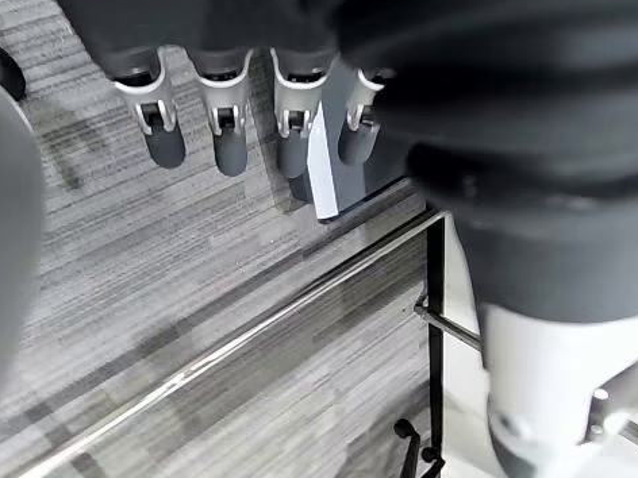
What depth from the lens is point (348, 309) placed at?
0.995 metres

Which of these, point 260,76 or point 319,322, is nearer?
point 260,76

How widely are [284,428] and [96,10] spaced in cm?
107.1

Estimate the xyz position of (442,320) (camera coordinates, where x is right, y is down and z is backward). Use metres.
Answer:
(0.326, 0.218, -1.140)

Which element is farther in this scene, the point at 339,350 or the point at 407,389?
the point at 407,389

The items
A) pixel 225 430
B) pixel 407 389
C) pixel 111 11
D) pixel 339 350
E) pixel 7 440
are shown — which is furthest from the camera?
pixel 407 389

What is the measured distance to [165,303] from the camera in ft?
2.298

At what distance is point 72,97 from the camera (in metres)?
0.524

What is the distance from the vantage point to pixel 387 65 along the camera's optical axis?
6.2 cm

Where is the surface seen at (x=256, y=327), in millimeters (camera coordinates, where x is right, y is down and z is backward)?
(-101, 143, -669)

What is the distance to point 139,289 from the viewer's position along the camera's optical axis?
664mm

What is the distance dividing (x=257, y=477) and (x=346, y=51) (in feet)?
3.792

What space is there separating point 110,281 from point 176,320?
0.142 m

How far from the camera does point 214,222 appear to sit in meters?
0.703

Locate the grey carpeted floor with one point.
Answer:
(185, 296)

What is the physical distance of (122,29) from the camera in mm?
85

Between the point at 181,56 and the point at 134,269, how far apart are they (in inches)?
12.61

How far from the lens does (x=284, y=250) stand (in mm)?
815
